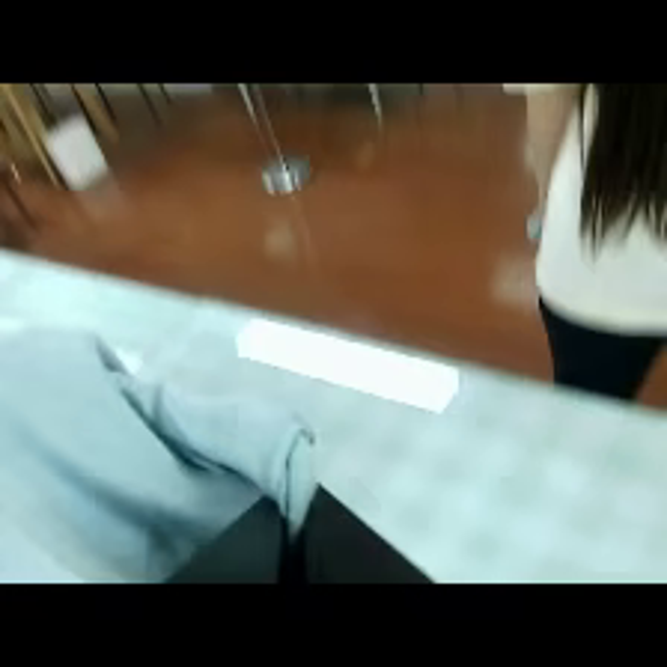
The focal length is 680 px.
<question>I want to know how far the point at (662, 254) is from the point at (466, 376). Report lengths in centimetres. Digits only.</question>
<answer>26.9</answer>
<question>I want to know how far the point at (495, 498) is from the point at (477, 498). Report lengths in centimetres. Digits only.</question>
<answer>1.8</answer>
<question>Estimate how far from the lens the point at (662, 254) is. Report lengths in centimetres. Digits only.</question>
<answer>80.8</answer>
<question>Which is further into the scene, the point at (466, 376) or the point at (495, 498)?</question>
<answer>point at (466, 376)</answer>
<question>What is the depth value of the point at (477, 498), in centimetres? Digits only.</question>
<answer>71.7</answer>
